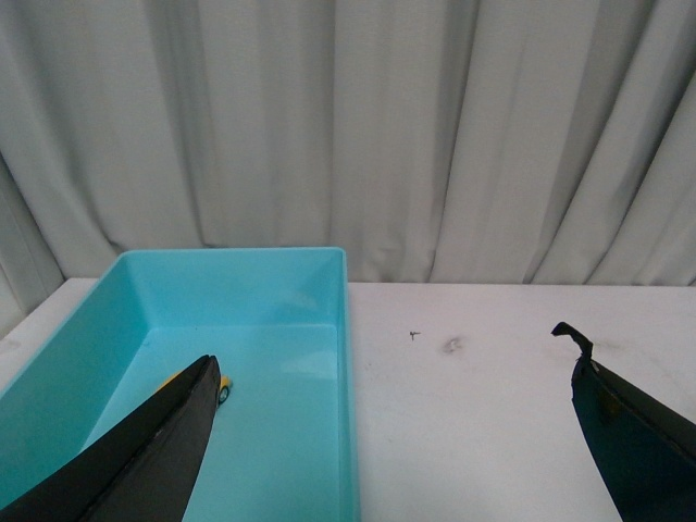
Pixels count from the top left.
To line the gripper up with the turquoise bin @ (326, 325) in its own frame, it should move 33 mm to the left and 246 mm down.
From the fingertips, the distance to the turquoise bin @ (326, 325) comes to 414 mm.
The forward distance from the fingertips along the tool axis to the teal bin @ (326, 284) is 332 mm.
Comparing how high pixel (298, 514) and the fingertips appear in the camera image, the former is lower.
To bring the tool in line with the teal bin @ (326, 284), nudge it left.
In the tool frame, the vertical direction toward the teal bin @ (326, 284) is down.
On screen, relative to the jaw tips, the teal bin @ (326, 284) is higher.
